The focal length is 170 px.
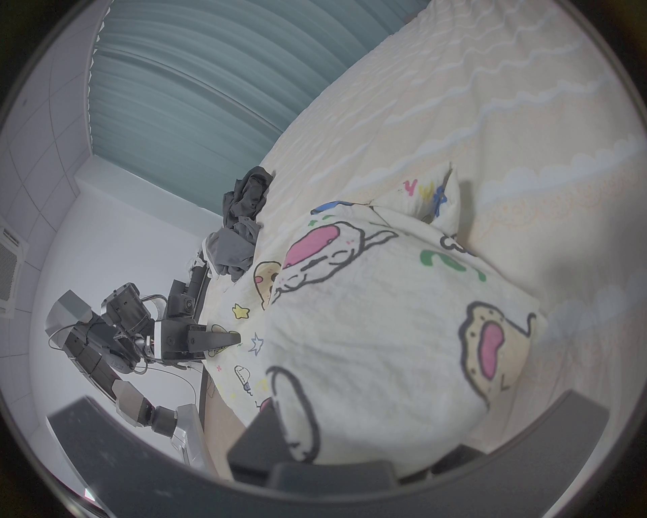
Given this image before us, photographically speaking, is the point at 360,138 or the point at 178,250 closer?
the point at 360,138

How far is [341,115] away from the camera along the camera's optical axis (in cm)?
32.8

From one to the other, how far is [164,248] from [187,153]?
125.5 cm

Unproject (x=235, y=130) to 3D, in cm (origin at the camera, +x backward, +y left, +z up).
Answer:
(-127.6, 80.5, 118.7)

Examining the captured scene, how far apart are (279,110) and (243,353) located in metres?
1.688

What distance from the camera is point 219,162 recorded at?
1.583 m

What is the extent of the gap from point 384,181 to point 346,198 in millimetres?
49

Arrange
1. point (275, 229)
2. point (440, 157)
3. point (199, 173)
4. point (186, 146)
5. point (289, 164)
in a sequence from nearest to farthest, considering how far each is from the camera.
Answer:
point (440, 157) → point (275, 229) → point (289, 164) → point (186, 146) → point (199, 173)

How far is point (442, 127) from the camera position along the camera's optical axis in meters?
0.117

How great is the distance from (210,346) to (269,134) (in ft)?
5.710

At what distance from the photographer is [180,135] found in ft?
4.017

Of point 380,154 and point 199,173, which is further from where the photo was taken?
point 199,173

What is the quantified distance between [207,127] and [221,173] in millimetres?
559

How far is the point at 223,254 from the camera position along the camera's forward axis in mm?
371

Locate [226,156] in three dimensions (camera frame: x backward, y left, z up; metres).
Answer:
(-1.521, 1.006, 1.077)

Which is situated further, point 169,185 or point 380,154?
point 169,185

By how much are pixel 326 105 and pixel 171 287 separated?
2478mm

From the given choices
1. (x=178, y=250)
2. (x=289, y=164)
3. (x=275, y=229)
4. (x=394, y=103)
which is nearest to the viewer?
(x=394, y=103)

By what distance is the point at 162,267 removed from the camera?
177.8cm

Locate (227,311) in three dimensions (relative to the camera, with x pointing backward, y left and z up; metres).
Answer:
(-0.196, 0.118, -0.064)

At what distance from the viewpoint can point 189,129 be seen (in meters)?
1.188

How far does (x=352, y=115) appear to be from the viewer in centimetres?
28.2

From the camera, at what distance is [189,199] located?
2.057 metres
